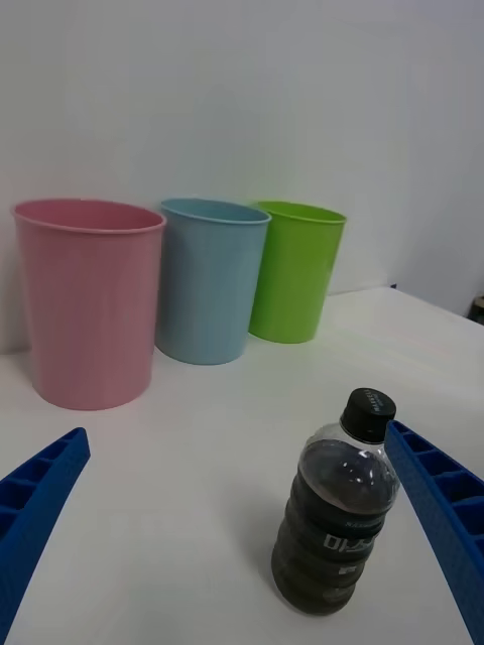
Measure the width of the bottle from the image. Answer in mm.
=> 64 mm
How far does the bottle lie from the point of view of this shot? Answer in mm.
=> 253 mm
